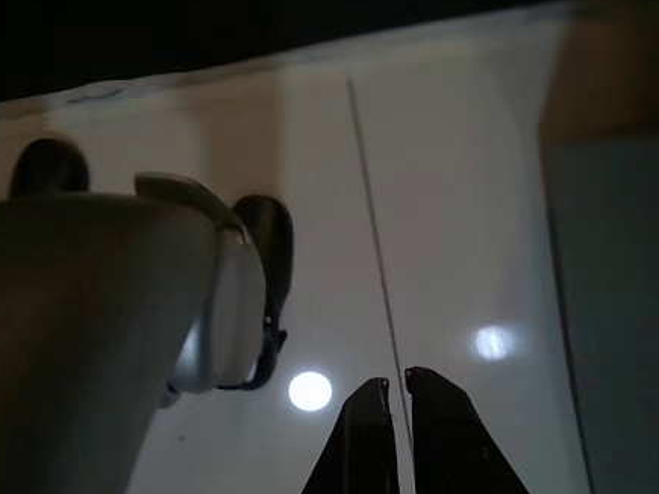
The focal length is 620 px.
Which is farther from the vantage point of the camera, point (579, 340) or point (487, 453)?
point (579, 340)

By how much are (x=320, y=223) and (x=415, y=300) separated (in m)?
0.124

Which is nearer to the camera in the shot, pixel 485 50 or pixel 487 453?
pixel 487 453

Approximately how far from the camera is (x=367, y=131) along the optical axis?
24.01 inches

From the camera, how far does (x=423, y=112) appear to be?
24.01 inches

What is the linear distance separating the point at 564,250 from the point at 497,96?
166mm

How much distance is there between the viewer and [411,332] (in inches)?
24.46

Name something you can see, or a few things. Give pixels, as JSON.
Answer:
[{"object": "tiled floor", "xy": [467, 203]}]

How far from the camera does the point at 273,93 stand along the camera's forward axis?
0.607 meters

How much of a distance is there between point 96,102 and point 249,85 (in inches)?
5.82

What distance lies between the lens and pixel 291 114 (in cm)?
60.8

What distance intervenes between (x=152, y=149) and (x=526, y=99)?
1.217 feet

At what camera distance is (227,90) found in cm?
60.6

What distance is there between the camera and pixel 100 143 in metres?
0.609

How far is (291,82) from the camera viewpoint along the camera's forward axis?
606 millimetres

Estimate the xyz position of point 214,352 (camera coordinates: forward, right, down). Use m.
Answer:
(0.286, -0.054, 0.049)

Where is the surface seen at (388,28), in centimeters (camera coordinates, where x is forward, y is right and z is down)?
(59.9, 5.7, -20.8)
